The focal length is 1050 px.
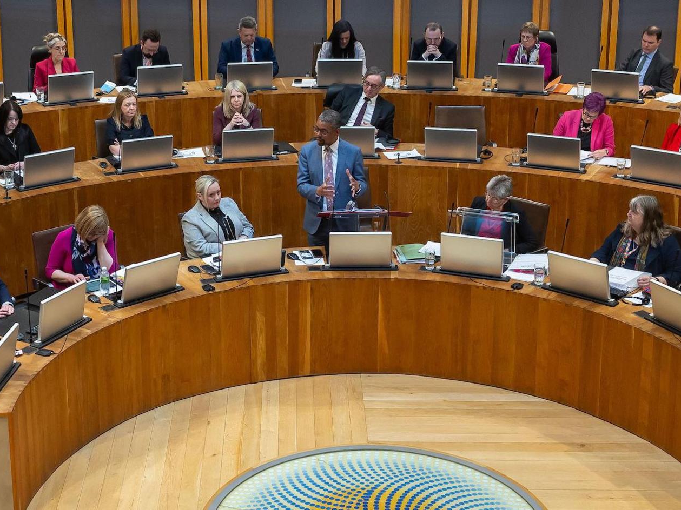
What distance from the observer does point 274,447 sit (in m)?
5.38

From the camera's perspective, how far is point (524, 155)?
7.78 meters

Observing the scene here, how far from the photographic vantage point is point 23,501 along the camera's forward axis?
474 centimetres

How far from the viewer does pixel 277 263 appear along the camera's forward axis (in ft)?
19.6

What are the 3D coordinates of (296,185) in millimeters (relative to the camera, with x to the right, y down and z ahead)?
(-327, -516, 7701)

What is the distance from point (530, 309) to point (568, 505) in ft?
4.14

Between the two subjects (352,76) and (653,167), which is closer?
(653,167)

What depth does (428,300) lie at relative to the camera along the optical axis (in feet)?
19.7

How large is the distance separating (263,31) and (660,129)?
5022mm

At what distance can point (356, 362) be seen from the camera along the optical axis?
618 cm

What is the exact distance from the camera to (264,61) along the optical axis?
9.64 meters

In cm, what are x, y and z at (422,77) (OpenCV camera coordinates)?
(72, -155, 911)

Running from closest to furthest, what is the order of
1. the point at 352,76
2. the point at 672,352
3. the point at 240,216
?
1. the point at 672,352
2. the point at 240,216
3. the point at 352,76

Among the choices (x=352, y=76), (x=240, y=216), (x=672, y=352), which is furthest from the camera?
(x=352, y=76)

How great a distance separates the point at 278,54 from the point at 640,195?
6.09 m

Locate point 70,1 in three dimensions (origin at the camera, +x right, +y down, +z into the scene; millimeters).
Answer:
(-2909, -2726, 11254)

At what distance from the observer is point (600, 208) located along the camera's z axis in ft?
24.0

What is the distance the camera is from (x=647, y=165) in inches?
283

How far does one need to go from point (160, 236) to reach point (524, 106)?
3361 mm

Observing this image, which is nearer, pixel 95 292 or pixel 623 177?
pixel 95 292

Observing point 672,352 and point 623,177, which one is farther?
point 623,177

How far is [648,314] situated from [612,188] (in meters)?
1.93

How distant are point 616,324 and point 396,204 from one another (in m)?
2.65
